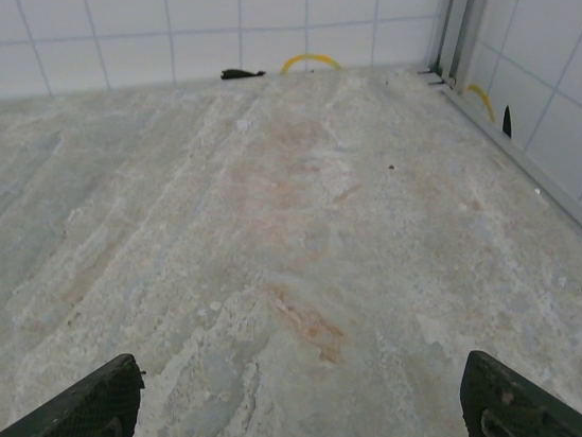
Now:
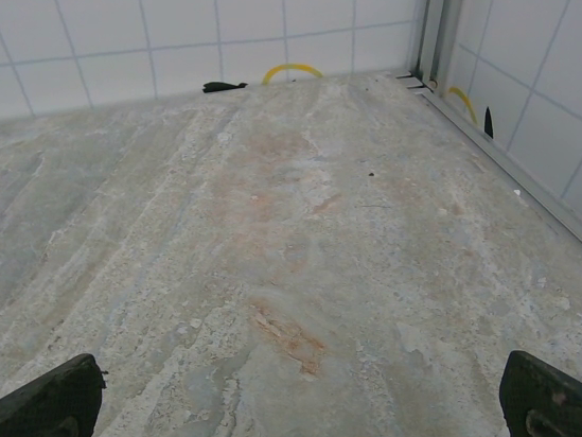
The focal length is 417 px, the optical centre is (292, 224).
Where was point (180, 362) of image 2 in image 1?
[200, 343]
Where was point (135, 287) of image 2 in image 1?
[154, 268]
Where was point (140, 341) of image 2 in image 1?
[159, 321]
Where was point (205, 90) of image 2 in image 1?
[223, 77]
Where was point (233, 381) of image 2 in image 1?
[253, 364]
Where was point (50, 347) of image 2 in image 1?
[70, 323]
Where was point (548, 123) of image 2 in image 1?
[570, 124]
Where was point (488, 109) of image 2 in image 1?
[507, 108]
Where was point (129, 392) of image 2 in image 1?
[149, 371]
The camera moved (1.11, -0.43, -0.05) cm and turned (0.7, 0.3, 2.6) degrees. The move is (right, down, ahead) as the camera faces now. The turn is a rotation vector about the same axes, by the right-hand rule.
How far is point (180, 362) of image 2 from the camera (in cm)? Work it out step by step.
In image 1: (200, 343)
Lens distortion: small
Corrected for the turn = (200, 343) rotated by (-0.7, -0.3, -2.6) degrees = (203, 353)
Shift in x = 203 − 180 = 23 px
Pixels from centre = 203 − 292 = -89 px
Depth = (focal length × move right − pixels from centre × move ahead) / shift = (417 × 1.11 − (-89) × (-0.05)) / 23 = (462.87 − 4.45) / 23 = 458.42 / 23 = 19.9 cm
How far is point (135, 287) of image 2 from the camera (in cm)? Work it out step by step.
In image 1: (154, 268)
Lens distortion: small
Corrected for the turn = (154, 268) rotated by (-0.7, -0.3, -2.6) degrees = (154, 280)
Shift in x = 154 − 135 = 19 px
Pixels from centre = 154 − 292 = -138 px
Depth = (focal length × move right − pixels from centre × move ahead) / shift = (417 × 1.11 − (-138) × (-0.05)) / 19 = (462.87 − 6.9) / 19 = 455.97 / 19 = 24.0 cm
